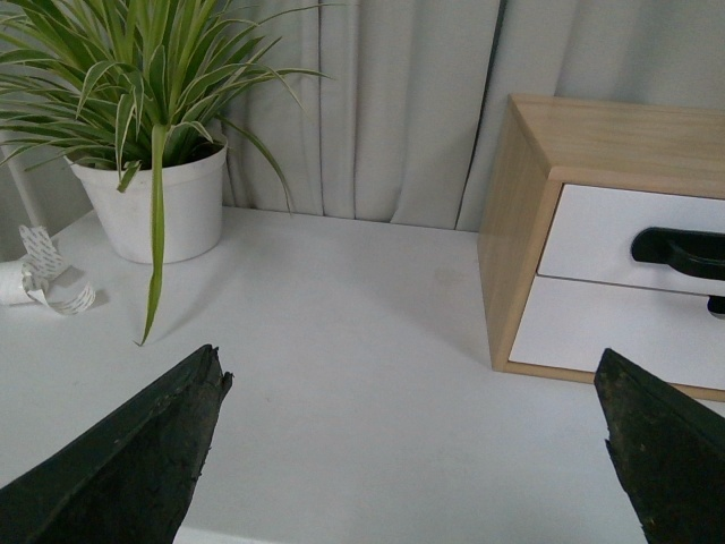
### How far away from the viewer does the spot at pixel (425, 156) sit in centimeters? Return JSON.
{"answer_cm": 62.0}

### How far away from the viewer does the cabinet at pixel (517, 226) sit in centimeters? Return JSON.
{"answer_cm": 41.7}

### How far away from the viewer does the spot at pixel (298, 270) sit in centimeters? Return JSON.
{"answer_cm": 58.6}

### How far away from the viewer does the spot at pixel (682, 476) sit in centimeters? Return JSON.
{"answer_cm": 7.5}

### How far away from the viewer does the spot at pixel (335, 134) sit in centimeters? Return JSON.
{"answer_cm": 62.1}

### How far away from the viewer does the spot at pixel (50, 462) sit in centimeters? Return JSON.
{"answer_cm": 6.5}

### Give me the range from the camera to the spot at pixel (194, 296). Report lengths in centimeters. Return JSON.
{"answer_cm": 52.8}

